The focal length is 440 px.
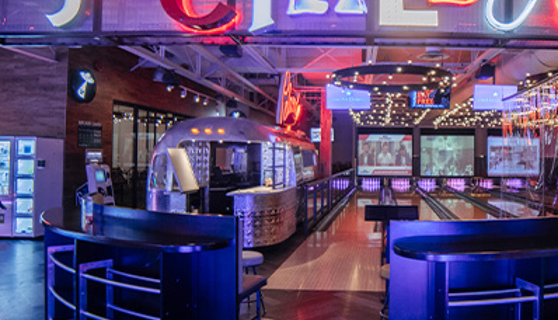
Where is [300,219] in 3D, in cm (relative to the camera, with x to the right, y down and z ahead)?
(59, 135, 1026)

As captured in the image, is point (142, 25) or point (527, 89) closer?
point (142, 25)

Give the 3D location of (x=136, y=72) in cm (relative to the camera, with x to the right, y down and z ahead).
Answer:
(-375, -250, 1375)

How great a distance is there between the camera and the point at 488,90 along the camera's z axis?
9002 millimetres

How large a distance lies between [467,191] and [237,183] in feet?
29.8

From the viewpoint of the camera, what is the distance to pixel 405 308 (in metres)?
3.24

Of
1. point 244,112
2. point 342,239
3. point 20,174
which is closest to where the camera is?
point 342,239

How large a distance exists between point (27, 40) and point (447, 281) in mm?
4316

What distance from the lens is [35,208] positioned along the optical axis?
10.2 m

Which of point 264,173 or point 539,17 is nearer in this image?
point 539,17

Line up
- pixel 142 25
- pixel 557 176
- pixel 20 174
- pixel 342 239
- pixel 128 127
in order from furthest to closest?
pixel 128 127, pixel 20 174, pixel 342 239, pixel 557 176, pixel 142 25

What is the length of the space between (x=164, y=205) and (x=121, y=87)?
6.57 m

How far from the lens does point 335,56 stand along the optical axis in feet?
39.5

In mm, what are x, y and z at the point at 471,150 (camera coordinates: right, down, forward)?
(9644, -432, 20442)

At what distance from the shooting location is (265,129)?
10353 mm

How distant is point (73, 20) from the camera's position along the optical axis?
14.6 ft

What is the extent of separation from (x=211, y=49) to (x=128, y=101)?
3315 mm

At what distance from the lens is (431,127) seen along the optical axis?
20.5 m

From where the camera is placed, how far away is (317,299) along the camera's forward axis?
209 inches

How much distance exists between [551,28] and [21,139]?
1004cm

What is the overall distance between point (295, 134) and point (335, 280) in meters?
8.09

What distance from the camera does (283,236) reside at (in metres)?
8.46

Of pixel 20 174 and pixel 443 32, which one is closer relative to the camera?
pixel 443 32
